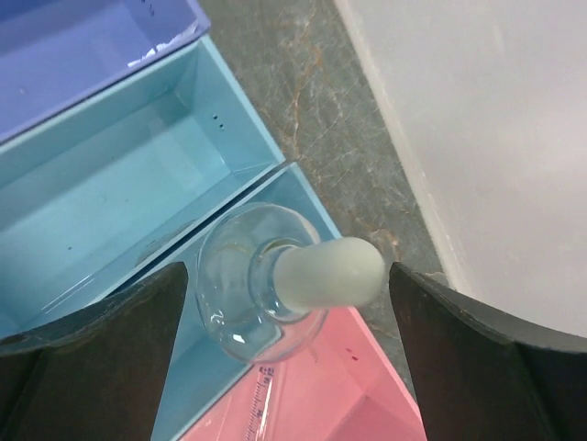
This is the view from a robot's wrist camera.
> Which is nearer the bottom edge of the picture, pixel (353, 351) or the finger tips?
Pixel (353, 351).
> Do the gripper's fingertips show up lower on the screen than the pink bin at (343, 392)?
No.
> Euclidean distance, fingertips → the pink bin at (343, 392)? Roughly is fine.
21 centimeters.
